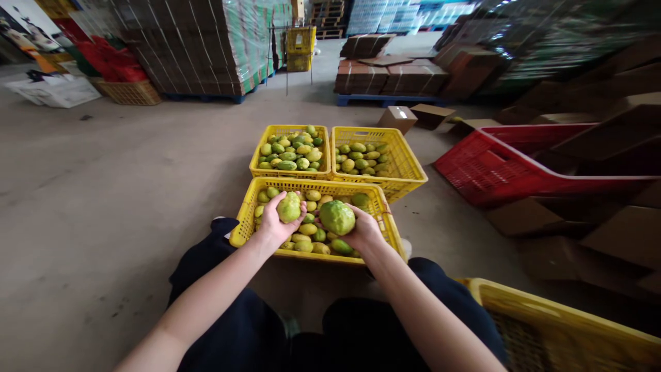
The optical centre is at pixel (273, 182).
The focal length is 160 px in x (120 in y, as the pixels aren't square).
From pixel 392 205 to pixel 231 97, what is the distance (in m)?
1.977

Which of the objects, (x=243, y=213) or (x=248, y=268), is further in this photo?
(x=243, y=213)

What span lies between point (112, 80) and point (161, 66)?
2.142 ft

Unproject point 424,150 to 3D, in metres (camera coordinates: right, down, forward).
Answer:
(1.228, -0.341, 1.332)

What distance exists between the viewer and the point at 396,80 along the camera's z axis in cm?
139.3

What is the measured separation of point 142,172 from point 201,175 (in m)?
0.440

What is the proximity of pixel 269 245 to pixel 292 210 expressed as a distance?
0.087 meters

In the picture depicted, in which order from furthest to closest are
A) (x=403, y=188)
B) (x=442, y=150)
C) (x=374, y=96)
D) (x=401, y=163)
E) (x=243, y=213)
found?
(x=374, y=96), (x=442, y=150), (x=401, y=163), (x=403, y=188), (x=243, y=213)

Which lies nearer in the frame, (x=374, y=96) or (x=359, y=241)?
(x=359, y=241)

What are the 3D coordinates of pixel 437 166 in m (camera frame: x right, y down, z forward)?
(1.063, -0.134, 1.065)

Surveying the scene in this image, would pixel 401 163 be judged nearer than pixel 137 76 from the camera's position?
Yes

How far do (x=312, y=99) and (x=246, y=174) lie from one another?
148.3 centimetres

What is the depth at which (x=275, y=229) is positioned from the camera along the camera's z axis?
0.286m

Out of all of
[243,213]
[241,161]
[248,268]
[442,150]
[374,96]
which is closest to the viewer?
[248,268]

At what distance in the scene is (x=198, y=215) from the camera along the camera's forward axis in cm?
83.7

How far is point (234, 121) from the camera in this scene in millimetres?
1584

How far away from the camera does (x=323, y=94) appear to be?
1863 millimetres

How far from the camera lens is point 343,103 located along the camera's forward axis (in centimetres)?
159.3

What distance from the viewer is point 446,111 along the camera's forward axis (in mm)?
1340

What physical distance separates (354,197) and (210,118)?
5.604 ft

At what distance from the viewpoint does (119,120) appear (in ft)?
5.759

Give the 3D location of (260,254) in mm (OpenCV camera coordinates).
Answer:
(-22, 159, 269)

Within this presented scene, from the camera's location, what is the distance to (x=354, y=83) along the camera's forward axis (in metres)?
1.469
